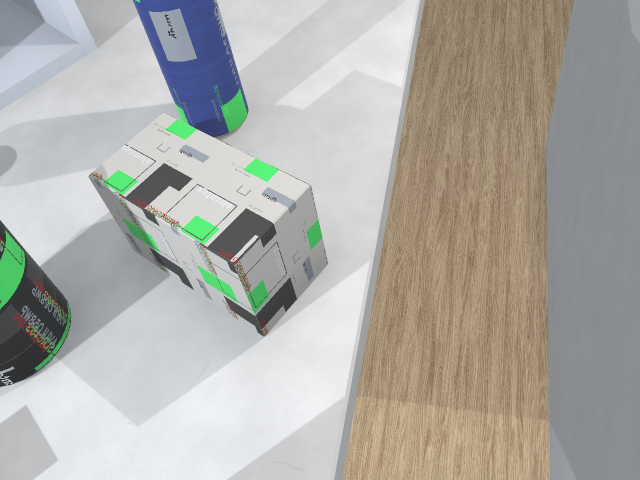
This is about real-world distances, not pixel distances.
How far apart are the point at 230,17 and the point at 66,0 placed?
143 millimetres

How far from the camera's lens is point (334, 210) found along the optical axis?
1.445 feet

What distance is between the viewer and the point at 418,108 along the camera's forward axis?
71.29 inches

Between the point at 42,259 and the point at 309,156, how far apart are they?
0.665ft

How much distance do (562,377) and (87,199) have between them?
0.91 metres

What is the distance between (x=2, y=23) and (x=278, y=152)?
0.34 metres

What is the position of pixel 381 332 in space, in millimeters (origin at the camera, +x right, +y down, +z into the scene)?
(134, 201, 1398)

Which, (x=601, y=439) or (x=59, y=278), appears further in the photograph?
(x=601, y=439)

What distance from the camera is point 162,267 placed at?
42.4cm

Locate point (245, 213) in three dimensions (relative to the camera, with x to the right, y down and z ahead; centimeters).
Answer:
(-4.0, -1.4, 34.6)

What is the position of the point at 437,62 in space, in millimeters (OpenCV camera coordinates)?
(351, -531, 1921)

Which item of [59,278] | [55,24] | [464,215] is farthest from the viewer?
[464,215]

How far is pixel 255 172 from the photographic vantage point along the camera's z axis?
0.36 m

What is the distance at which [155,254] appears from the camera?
0.41 metres

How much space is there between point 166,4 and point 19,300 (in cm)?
20.1

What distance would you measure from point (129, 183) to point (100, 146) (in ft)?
0.53

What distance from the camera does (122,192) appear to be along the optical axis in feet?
1.21

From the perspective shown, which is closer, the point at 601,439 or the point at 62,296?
the point at 62,296

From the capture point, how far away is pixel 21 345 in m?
0.37

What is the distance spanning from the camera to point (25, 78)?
0.56 meters

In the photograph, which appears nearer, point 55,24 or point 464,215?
point 55,24

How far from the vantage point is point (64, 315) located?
40.1 cm

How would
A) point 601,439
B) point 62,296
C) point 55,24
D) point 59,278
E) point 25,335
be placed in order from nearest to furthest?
point 25,335
point 62,296
point 59,278
point 55,24
point 601,439
